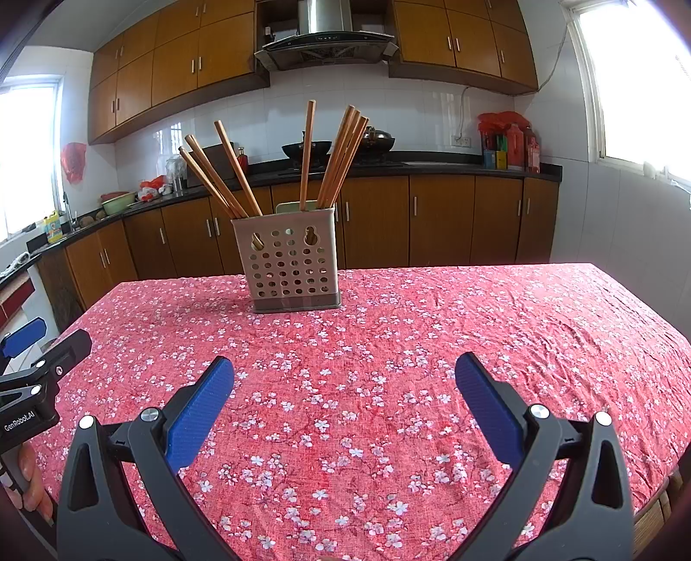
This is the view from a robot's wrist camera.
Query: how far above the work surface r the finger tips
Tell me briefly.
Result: The tool tip's height over the work surface is 111 millimetres.
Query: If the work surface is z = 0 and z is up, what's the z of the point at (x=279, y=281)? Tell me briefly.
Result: Measured up from the work surface, the point at (x=279, y=281) is at 47 millimetres.
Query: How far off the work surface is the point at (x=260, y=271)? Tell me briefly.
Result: Measured up from the work surface, the point at (x=260, y=271) is at 65 millimetres.
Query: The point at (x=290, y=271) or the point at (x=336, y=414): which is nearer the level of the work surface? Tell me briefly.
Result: The one that's lower is the point at (x=336, y=414).
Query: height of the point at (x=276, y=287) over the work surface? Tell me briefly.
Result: The point at (x=276, y=287) is 39 millimetres above the work surface.
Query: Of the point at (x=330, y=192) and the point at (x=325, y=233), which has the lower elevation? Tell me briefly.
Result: Of the point at (x=330, y=192) and the point at (x=325, y=233), the point at (x=325, y=233) is lower.
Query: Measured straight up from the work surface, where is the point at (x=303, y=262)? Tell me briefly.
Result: Measured up from the work surface, the point at (x=303, y=262) is at 72 millimetres.
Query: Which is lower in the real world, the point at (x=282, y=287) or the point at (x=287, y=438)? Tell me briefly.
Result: The one that's lower is the point at (x=287, y=438).
